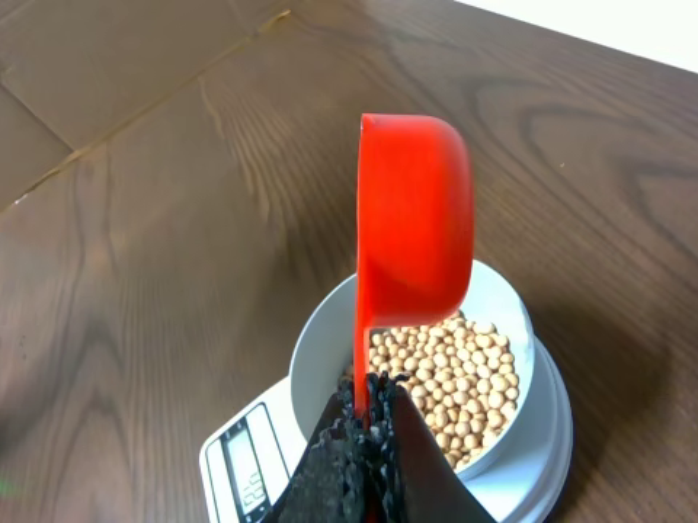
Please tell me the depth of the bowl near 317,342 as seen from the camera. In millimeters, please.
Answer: 259 millimeters
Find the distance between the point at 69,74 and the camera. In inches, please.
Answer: 30.9 inches
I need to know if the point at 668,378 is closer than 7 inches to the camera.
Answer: Nope
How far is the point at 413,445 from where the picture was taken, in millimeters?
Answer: 70 millimeters
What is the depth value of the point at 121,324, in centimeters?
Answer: 48.5 centimeters
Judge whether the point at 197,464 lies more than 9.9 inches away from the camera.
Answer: Yep
